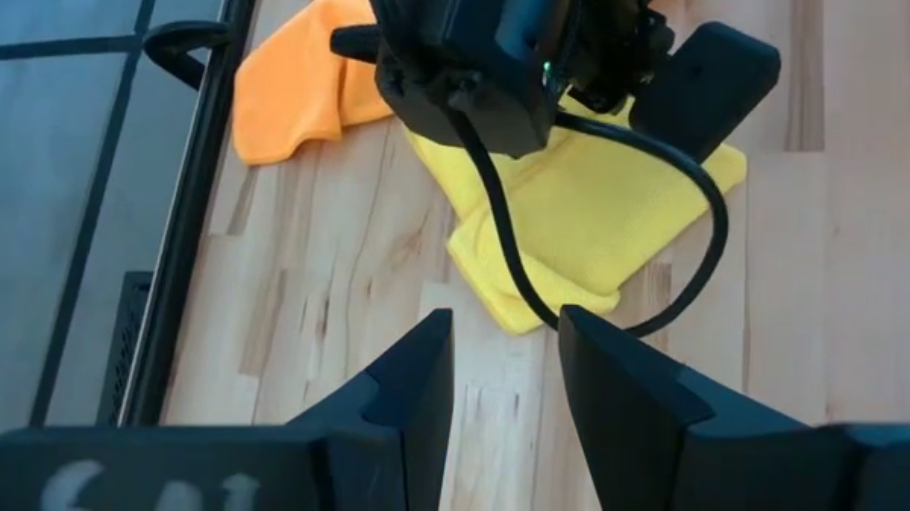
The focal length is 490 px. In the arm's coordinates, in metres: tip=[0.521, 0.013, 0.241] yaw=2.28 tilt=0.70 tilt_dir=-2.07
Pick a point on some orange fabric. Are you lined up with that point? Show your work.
Orange fabric: at (307, 94)
Where the gripper would land, going straight down: (579, 372)
Gap right in the picture ≈ -0.206 m
Gap up in the picture ≈ 0.231 m
Picture right, in the arm's axes = (cos(yaw), sin(yaw)) = (cos(2.28), sin(2.28)) = (-0.651, 0.759)
Picture up, in the arm's axes = (-sin(yaw), cos(yaw)) = (-0.759, -0.651)
Move = gap right * picture right + gap up * picture up = -0.206 * (-0.651, 0.759) + 0.231 * (-0.759, -0.651) = (-0.041, -0.307) m
New position = tip + move = (0.521, 0.013) + (-0.041, -0.307) = (0.480, -0.294) m
Distance to move = sqrt((-0.041)^2 + (-0.307)^2) = 0.310 m
Lined up (within 0.02 m)? 0.310 >= 0.02, so no
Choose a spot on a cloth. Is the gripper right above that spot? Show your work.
Cloth: at (602, 202)
Where the gripper would land, going straight down: (579, 372)
Gap right in the picture ≈ 0.025 m
Gap up in the picture ≈ 0.115 m
Picture right, in the arm's axes = (cos(yaw), sin(yaw)) = (cos(2.28), sin(2.28)) = (-0.651, 0.759)
Picture up, in the arm's axes = (-sin(yaw), cos(yaw)) = (-0.759, -0.651)
Move = gap right * picture right + gap up * picture up = 0.025 * (-0.651, 0.759) + 0.115 * (-0.759, -0.651) = (-0.104, -0.056) m
New position = tip + move = (0.521, 0.013) + (-0.104, -0.056) = (0.417, -0.043) m
Distance to move = sqrt((-0.104)^2 + (-0.056)^2) = 0.118 m
Lined up (within 0.02 m)? 0.118 >= 0.02, so no
